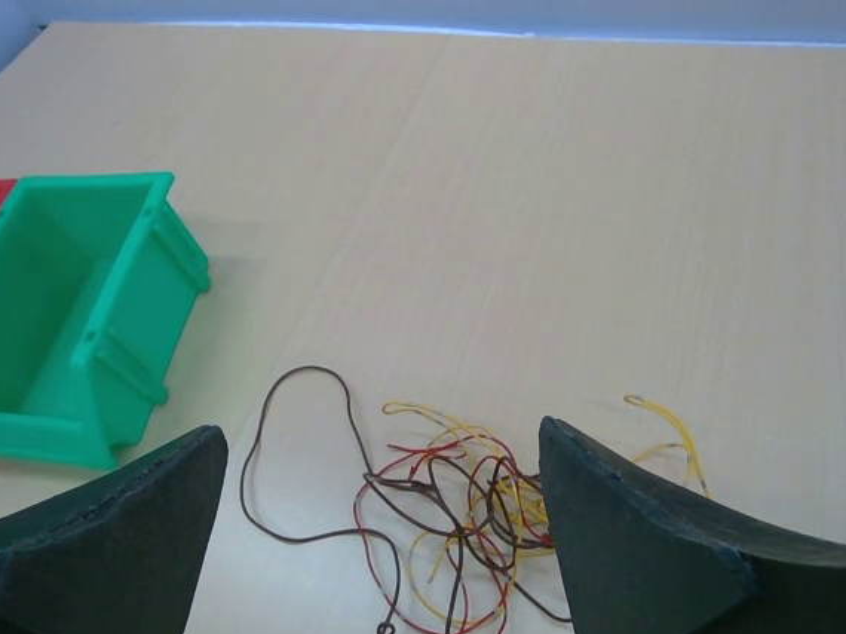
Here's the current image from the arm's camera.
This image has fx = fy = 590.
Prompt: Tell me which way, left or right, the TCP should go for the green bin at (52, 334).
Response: left

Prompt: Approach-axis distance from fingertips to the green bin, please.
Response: 20.2 centimeters

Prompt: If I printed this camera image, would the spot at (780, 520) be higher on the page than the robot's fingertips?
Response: no

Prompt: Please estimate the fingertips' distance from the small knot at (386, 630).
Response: 17.4 centimeters

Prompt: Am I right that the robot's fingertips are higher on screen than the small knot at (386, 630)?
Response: yes

